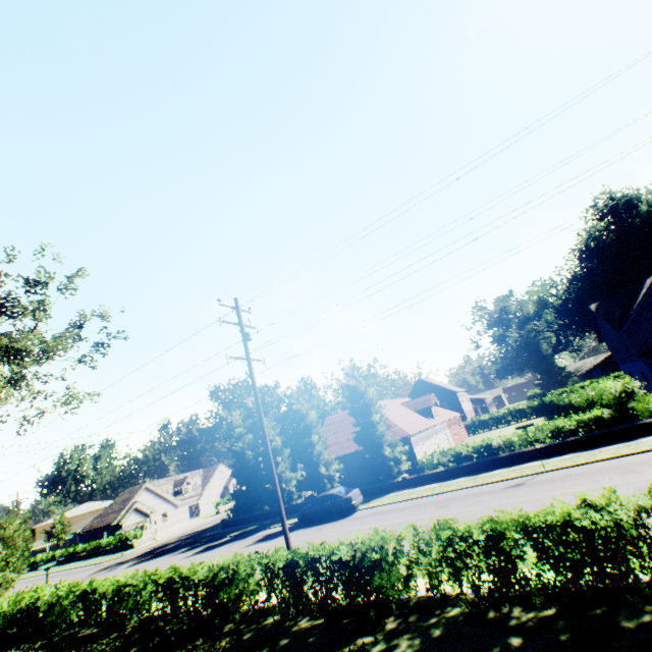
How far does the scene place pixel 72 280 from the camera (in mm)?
21781

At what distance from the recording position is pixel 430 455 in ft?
80.4

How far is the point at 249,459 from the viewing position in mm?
33688

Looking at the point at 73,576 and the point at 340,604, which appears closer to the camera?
the point at 340,604

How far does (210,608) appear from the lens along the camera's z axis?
11.5 meters

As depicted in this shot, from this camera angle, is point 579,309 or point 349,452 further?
point 579,309

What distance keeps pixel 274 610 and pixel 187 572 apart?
375 cm

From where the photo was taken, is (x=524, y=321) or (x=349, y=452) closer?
(x=349, y=452)

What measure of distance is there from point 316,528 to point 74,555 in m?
46.6

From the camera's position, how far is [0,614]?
18.7m

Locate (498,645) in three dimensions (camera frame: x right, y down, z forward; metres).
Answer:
(3.38, 6.25, 6.38)

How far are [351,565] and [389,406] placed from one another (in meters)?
29.6

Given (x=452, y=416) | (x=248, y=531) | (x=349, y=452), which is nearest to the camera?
(x=248, y=531)

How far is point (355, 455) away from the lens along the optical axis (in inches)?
1218

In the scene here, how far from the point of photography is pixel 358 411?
27.4 meters

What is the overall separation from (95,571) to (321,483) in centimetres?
2434

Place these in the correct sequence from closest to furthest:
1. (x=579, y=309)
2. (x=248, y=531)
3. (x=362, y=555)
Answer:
1. (x=362, y=555)
2. (x=248, y=531)
3. (x=579, y=309)

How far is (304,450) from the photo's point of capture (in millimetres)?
30109

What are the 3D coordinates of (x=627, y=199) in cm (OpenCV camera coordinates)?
(4306, -1814, 4662)

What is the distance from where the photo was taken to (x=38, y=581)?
37312 mm

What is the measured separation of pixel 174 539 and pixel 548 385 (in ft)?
259

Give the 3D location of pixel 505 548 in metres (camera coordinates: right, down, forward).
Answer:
(4.12, 5.10, 7.46)

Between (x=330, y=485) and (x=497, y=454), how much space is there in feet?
44.0
